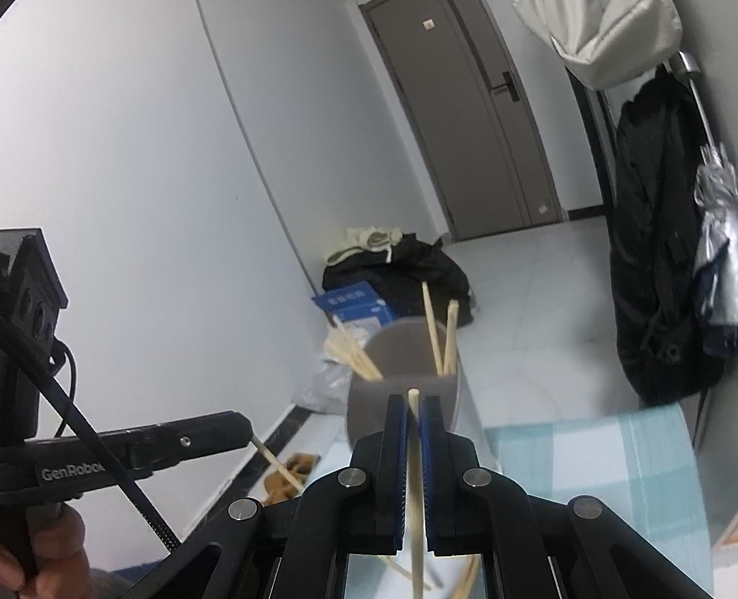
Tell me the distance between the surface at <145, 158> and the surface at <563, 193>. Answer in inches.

around 93.0 inches

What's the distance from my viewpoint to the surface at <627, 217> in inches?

around 12.5 inches

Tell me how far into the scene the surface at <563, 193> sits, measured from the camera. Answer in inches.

around 82.0 inches

